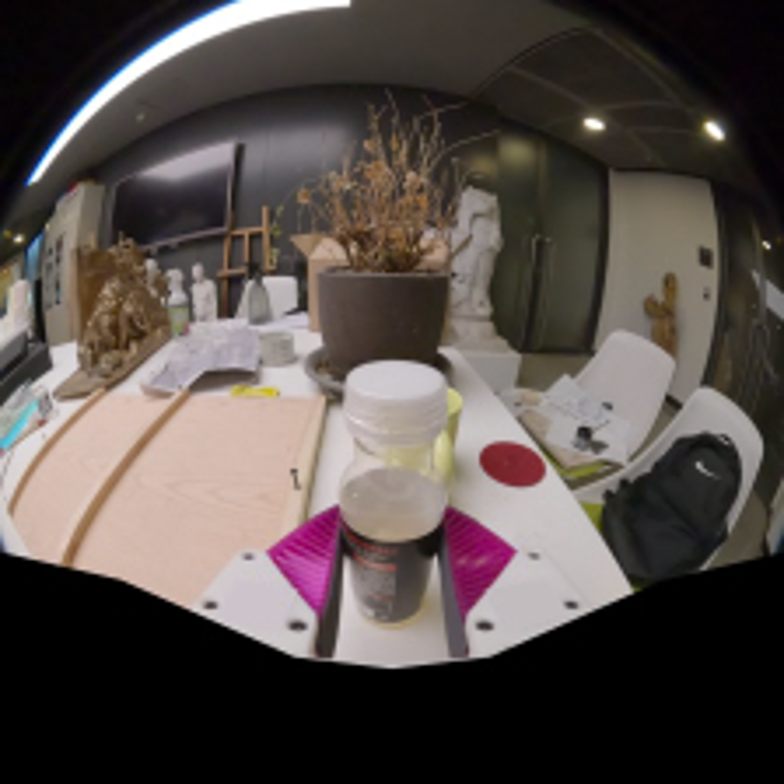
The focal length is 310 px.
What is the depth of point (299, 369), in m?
0.609
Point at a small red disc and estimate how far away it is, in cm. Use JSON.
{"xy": [509, 463], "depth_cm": 36.5}
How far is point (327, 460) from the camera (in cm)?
36.0
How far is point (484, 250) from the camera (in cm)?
200.3
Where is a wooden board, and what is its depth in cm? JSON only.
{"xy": [155, 495], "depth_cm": 25.5}
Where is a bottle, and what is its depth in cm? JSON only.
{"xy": [393, 491], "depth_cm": 10.4}
